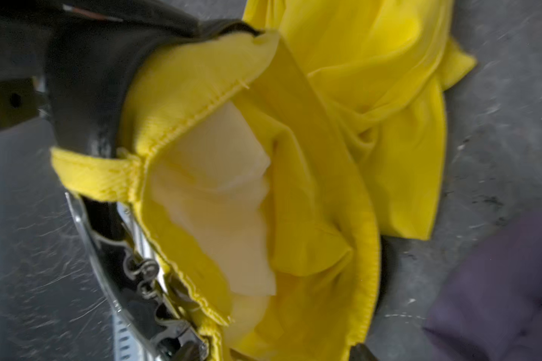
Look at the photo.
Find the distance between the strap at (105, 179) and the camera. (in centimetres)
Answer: The camera is 7.8 cm from the strap at (105, 179).
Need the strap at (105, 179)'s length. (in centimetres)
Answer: around 2.9 cm
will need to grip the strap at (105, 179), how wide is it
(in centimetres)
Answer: Just about 1.3 cm.
